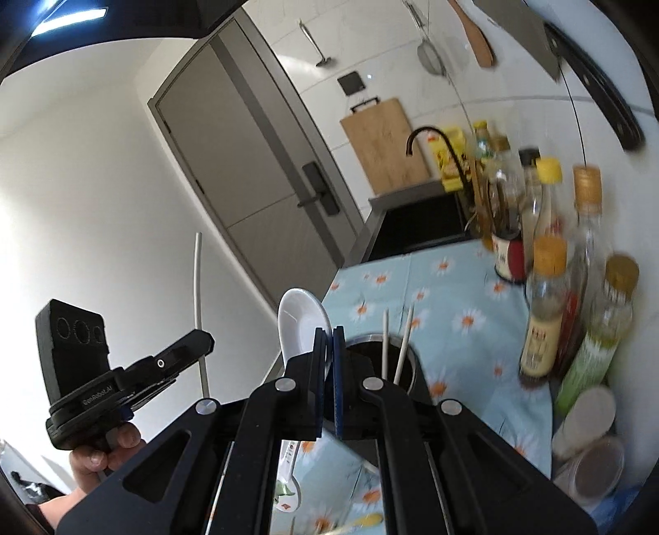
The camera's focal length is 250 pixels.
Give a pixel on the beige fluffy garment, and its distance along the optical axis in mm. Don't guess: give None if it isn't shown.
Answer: None
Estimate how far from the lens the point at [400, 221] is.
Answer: 1005 mm
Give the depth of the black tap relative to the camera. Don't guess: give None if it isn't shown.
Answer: 710 mm
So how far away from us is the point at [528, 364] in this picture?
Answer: 211 mm
